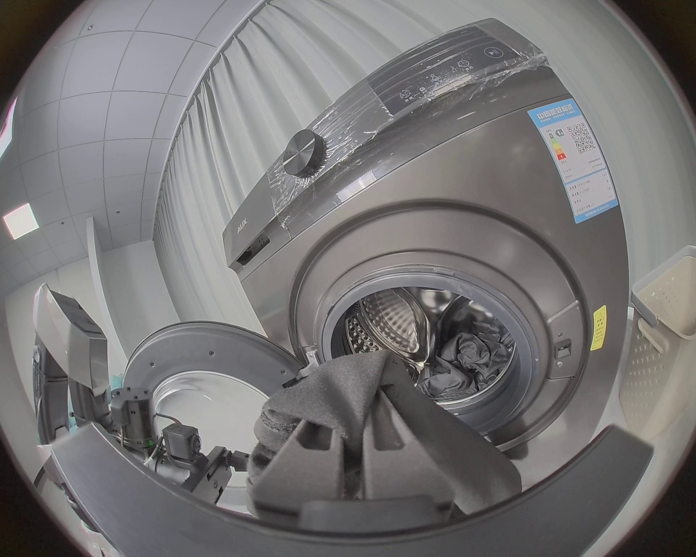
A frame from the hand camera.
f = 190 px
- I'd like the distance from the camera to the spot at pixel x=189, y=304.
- Approximately 2.181 m
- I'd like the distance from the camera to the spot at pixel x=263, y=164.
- Approximately 0.882 m
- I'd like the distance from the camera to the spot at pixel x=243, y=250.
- Approximately 0.317 m
